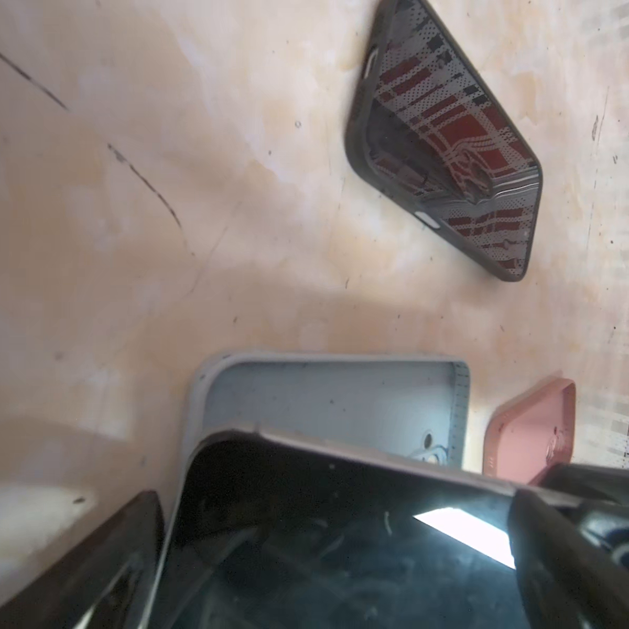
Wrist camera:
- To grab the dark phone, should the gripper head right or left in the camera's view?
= right
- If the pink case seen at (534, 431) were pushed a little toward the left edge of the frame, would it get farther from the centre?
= no
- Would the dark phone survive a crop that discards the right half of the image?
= no
